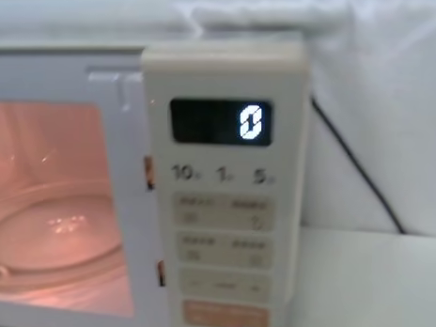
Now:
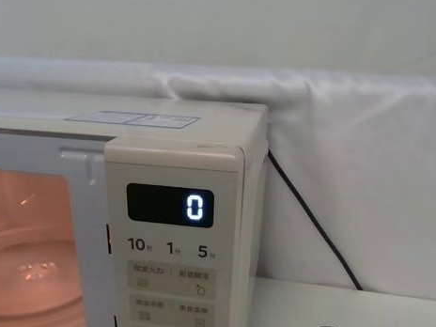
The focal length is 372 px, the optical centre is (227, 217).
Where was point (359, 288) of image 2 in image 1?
[403, 232]
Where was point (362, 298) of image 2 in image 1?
[409, 242]
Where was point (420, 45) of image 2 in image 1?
out of view
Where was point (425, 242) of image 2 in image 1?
out of view
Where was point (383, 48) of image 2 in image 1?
out of view
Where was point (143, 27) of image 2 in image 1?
out of view
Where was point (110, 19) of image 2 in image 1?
out of view
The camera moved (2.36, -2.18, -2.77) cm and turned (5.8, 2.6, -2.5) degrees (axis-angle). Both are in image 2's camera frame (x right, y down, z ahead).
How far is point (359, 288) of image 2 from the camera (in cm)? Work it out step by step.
Match in image 1: (403, 232)
Lens distortion: small
With the camera's turn undone = (403, 232) rotated by (-5.8, -2.6, 2.5) degrees = (383, 277)
Parallax in x = 383 - 359 = 24 px
Pixels from centre = 383 - 227 = 156 px
Depth = (focal length * move right - pixels from centre * move ahead) / parallax = (372 * 2.36 - 156 * (-2.77)) / 24 = (877.92 - (-432.12)) / 24 = 1310.04 / 24 = 54.6 cm
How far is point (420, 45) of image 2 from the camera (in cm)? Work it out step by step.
Match in image 1: out of view, so can't triangulate
Estimated depth ≈ 49.8 cm
